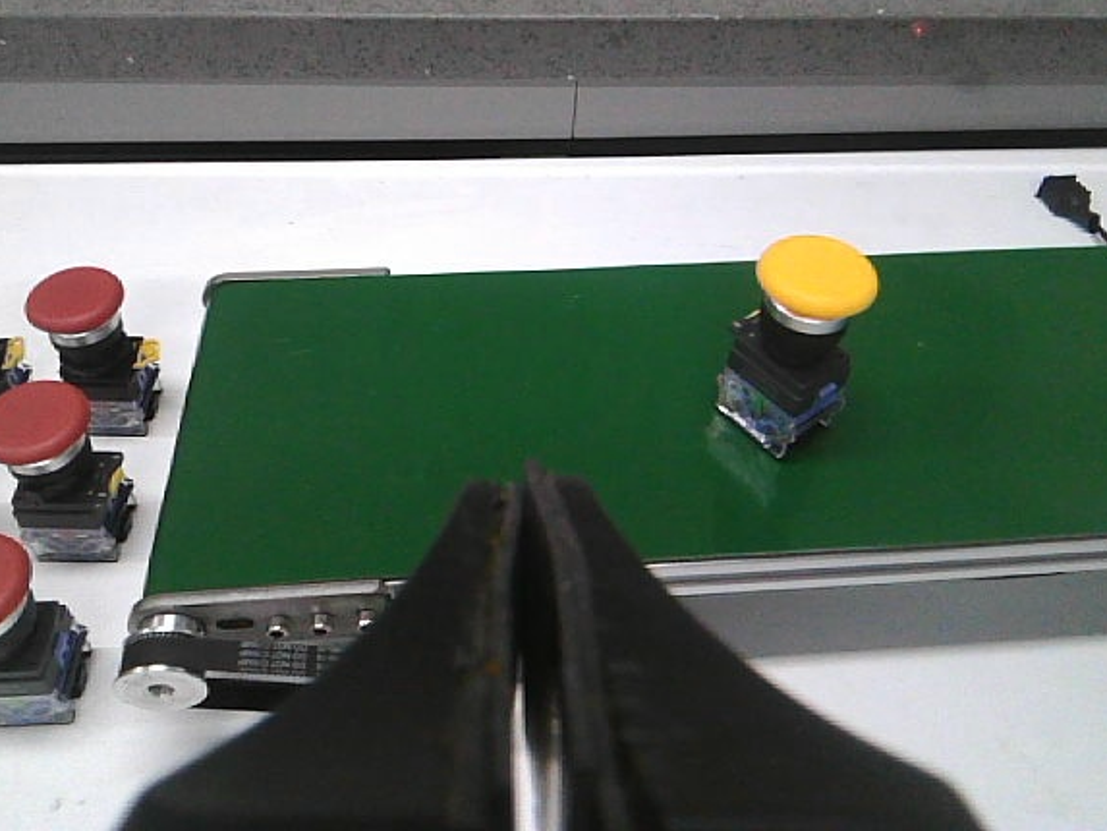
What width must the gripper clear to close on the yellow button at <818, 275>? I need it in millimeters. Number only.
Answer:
37
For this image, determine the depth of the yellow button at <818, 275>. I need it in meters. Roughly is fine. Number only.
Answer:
0.31
